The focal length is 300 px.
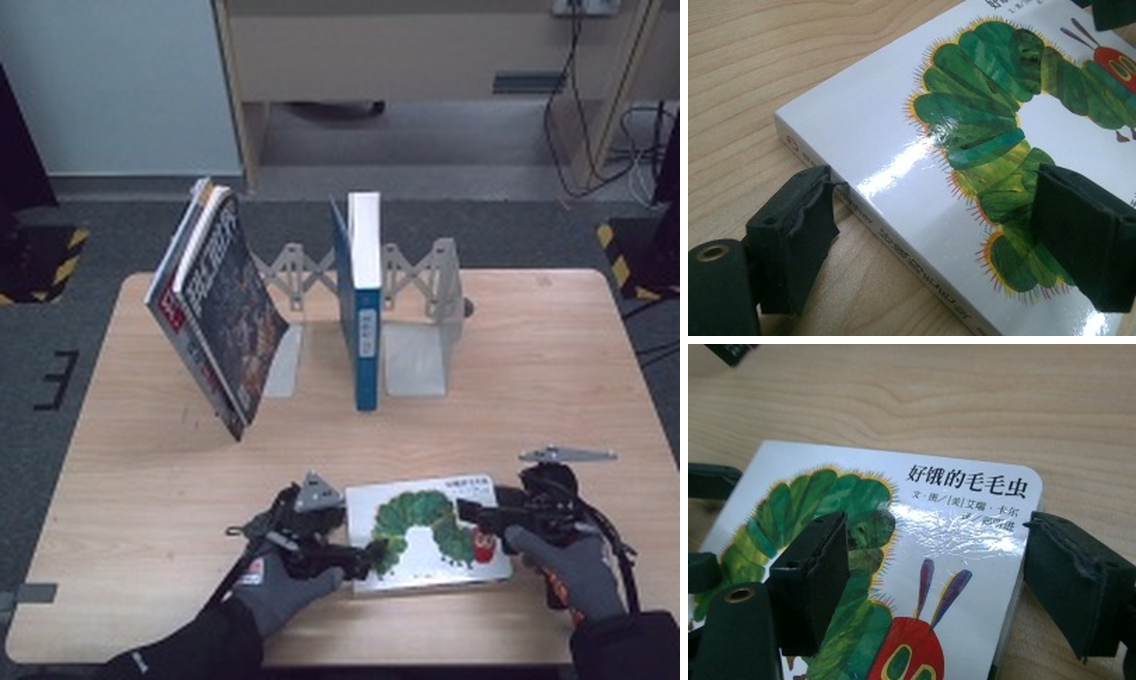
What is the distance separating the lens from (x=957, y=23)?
14.5cm

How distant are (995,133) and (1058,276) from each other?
2.00 inches

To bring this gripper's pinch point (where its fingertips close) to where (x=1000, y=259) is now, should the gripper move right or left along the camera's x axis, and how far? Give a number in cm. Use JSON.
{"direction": "right", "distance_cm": 2.0}

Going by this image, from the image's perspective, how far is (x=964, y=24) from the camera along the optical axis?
14.7cm

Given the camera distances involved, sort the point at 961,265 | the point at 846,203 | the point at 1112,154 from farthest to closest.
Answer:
the point at 1112,154, the point at 846,203, the point at 961,265

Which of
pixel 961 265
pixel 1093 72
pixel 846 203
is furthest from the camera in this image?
pixel 1093 72

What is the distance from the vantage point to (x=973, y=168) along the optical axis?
100mm

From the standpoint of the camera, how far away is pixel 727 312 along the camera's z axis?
0.149 feet

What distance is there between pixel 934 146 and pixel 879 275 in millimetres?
47

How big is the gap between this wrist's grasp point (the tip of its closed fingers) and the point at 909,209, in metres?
0.027

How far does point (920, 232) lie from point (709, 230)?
68 mm

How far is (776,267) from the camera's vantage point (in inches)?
2.49

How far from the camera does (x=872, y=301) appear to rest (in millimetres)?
97

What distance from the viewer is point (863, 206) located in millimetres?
88

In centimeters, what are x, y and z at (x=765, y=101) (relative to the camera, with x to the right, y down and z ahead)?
(-6.0, -2.7, 12.2)

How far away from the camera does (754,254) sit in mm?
62

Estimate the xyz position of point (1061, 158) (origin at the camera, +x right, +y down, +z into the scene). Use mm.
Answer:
(57, -3, 117)

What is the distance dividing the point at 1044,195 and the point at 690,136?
0.399 ft

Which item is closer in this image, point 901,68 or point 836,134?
point 836,134

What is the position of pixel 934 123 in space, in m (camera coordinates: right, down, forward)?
(0.008, -0.015, 0.104)

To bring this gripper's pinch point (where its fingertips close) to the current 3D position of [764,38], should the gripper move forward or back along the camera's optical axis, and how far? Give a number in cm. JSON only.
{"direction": "forward", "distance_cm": 2.4}

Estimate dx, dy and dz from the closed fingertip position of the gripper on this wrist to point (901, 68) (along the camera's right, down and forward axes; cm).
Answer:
(-1.0, -4.5, 0.0)

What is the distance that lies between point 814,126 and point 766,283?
0.154 feet

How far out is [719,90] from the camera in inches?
4.68

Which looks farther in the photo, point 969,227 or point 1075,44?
point 1075,44

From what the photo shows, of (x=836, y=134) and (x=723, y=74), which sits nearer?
(x=836, y=134)

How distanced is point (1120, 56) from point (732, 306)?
8.55 inches
